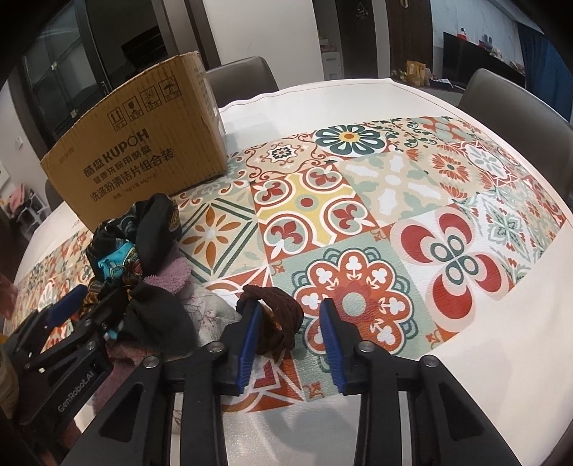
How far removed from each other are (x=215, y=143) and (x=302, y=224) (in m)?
0.131

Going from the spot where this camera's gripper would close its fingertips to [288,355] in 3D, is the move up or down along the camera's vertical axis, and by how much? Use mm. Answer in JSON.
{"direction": "down", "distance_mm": 28}

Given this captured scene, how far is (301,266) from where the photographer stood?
0.510ft

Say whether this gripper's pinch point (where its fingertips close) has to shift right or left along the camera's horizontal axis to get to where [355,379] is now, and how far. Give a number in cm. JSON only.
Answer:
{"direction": "right", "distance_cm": 2.1}

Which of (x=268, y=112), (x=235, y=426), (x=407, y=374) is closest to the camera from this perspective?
(x=407, y=374)

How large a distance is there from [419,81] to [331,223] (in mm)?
2426

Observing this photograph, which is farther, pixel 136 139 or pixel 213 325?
pixel 136 139

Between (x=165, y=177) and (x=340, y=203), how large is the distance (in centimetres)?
19.2

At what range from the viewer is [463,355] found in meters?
0.095

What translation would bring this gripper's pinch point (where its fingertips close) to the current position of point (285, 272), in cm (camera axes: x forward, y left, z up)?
(2.5, 0.4, 1.9)

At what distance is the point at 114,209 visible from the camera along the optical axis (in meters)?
0.218

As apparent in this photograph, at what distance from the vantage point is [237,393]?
0.064 meters

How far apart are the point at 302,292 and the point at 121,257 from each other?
0.138 meters

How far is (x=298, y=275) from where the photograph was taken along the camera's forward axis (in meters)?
0.151

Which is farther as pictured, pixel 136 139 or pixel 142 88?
pixel 136 139

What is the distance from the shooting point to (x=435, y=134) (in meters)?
0.244

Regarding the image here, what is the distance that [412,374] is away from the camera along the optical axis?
0.064m

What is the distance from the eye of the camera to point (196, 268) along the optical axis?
17.0cm

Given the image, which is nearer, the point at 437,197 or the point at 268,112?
the point at 437,197

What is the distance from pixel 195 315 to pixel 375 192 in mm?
176

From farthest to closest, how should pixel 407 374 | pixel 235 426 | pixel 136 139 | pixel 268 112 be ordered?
pixel 268 112
pixel 136 139
pixel 235 426
pixel 407 374

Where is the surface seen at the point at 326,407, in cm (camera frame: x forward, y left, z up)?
(9.8, -2.0, -8.9)

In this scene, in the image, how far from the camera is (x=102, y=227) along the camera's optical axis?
0.146m

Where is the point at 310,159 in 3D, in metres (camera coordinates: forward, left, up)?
(0.233, -0.023, 0.098)

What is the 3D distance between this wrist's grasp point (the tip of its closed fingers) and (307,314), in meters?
0.012

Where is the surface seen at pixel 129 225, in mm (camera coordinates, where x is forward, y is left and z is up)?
(157, 142, 19)

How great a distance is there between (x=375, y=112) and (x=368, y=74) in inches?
110.43
